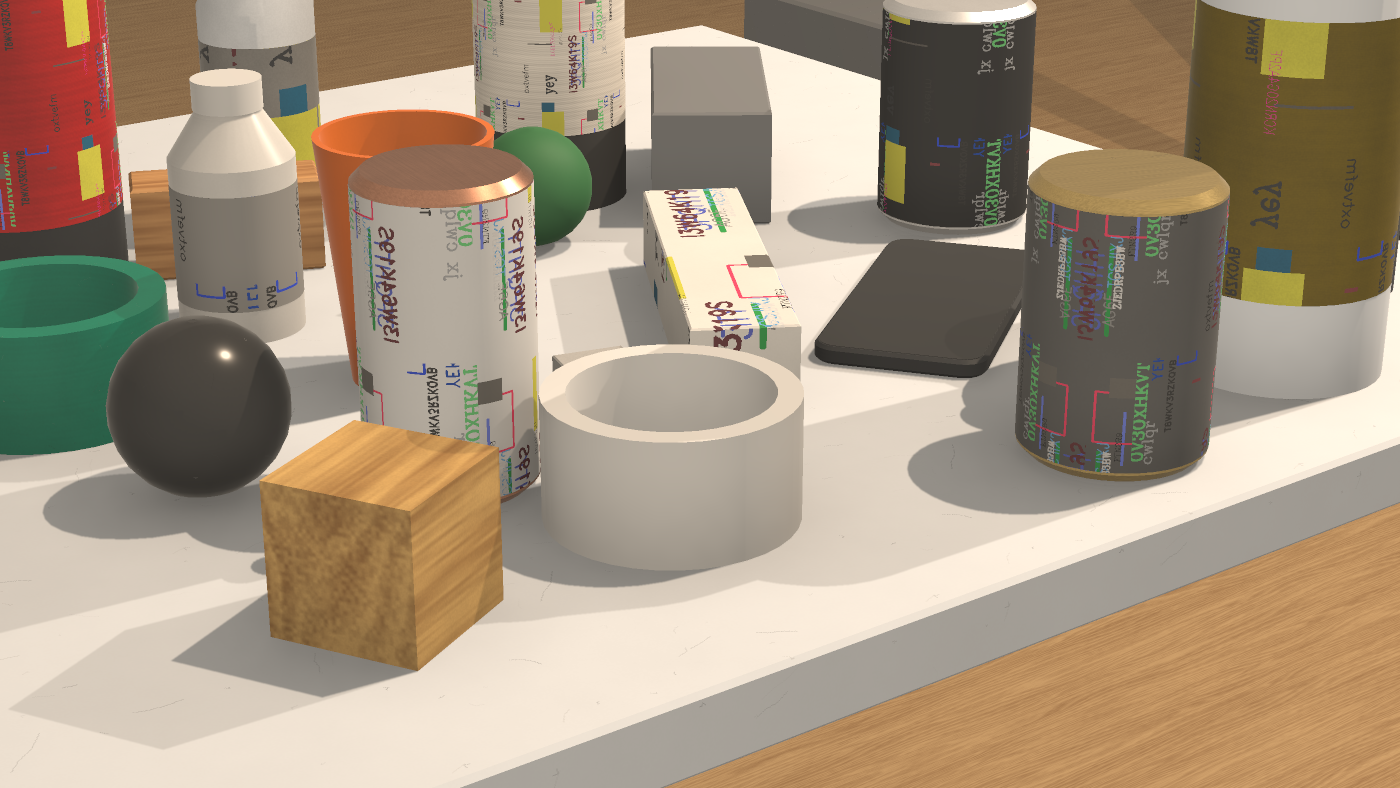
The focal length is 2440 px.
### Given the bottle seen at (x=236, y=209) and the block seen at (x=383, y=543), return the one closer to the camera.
Checking the bottle seen at (x=236, y=209) against the block seen at (x=383, y=543), the one with less depth is the block.

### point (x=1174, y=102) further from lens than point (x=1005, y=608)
Yep

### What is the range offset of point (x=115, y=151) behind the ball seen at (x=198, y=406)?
The range offset of point (x=115, y=151) beyond the ball seen at (x=198, y=406) is 0.233 m.

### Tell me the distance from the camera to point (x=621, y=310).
Point (x=621, y=310) sits 1.090 m from the camera.

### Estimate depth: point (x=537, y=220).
The camera's distance to point (x=537, y=220) comes out to 1.146 m.

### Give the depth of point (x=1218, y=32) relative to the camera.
The range from the camera to point (x=1218, y=32) is 0.959 m.

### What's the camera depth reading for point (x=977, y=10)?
Point (x=977, y=10) is at a depth of 1.153 m.

